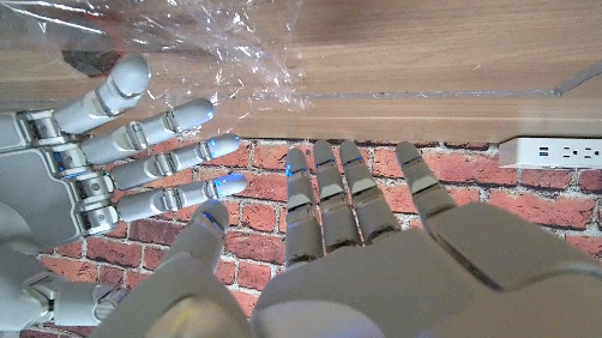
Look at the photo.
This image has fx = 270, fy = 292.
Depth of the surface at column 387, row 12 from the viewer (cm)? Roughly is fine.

18 cm

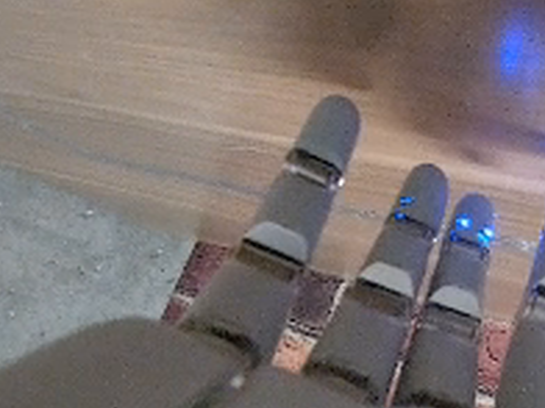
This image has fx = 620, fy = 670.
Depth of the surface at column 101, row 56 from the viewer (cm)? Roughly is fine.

26 cm

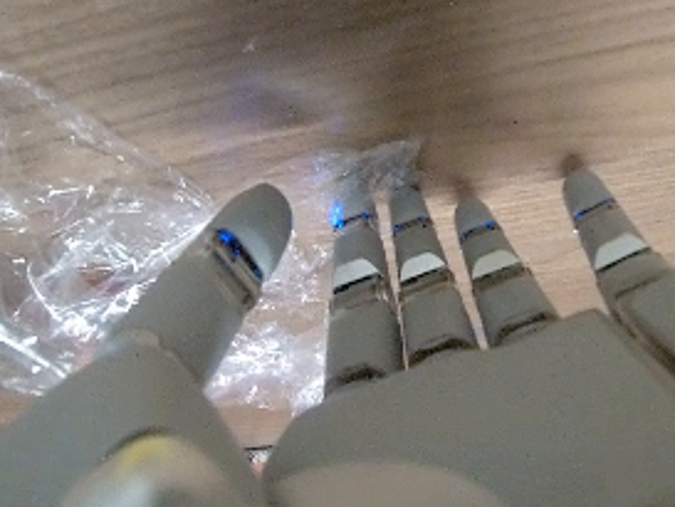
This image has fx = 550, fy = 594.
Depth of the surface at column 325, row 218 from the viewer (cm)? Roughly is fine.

19 cm

